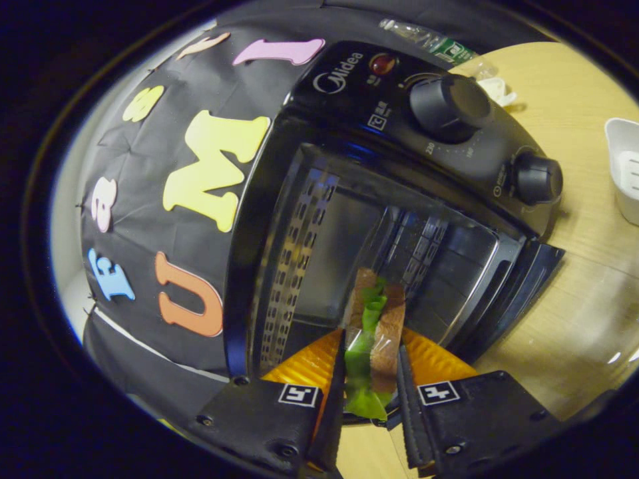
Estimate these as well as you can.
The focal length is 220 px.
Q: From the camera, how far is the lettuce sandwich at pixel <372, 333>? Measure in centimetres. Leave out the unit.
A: 10.7
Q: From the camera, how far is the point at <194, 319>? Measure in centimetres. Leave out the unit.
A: 62.5
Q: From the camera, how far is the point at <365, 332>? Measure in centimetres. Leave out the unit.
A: 10.8
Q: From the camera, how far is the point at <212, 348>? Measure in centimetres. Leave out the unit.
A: 66.1
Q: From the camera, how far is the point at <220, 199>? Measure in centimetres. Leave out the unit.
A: 54.4
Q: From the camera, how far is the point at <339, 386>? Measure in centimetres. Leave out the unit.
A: 7.1
